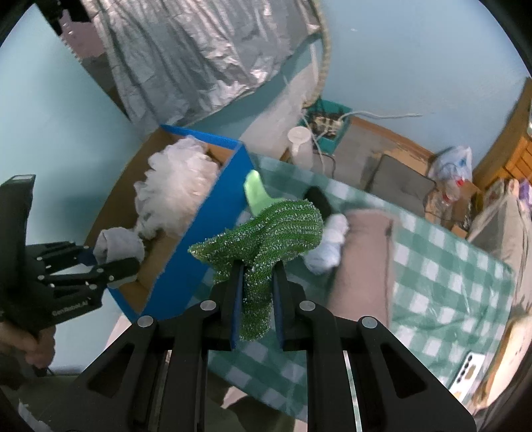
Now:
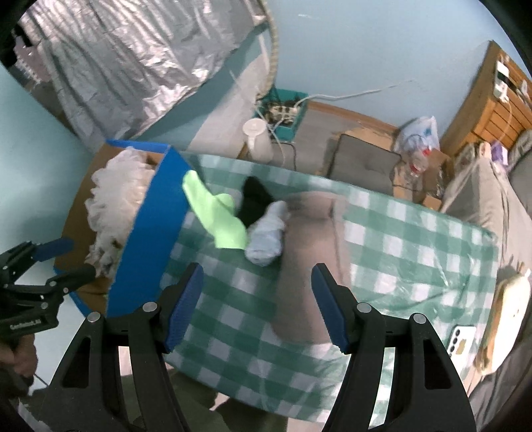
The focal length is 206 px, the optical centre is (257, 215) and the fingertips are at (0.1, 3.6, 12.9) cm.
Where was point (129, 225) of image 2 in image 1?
[184, 216]
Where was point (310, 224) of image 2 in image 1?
[368, 240]
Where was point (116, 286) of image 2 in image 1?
[164, 276]
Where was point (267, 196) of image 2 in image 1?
[328, 208]
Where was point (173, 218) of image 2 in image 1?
[227, 215]
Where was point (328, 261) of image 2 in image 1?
[378, 277]
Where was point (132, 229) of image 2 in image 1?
[192, 221]
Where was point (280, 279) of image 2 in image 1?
[332, 288]
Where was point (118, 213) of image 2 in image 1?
[171, 201]
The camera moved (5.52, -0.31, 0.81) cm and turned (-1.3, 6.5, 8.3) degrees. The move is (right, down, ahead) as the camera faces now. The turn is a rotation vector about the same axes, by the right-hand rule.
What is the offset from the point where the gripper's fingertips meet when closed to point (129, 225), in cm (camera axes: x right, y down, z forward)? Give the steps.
Match in image 1: (184, 216)
Lens distortion: too large to triangulate
Depth by eye ≈ 27.7 cm
Right of the camera ≈ -20.1 cm
Down from the camera ≈ 1.7 cm
Offset = (right, down, depth) - fingertips = (-20.1, 1.7, 27.7) - (0.1, 3.6, 12.9) = (-20.2, -1.9, 14.8) cm
Between the fingers? no
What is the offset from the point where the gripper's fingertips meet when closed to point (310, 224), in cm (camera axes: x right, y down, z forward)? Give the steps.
Match in image 1: (368, 240)
Lens distortion: too large to triangulate
Depth by eye ≈ 24.7 cm
Right of the camera = (x - centre x) * depth / focal length = (310 - 257) * 24.7 / 206 = 6.4 cm
Down from the camera = (y - centre y) * depth / focal length = (224 - 215) * 24.7 / 206 = 1.1 cm
Offset = (right, down, depth) - fingertips = (6.4, 1.1, 24.7) - (0.1, 3.6, 12.9) = (6.3, -2.5, 11.8) cm
Between the fingers? no
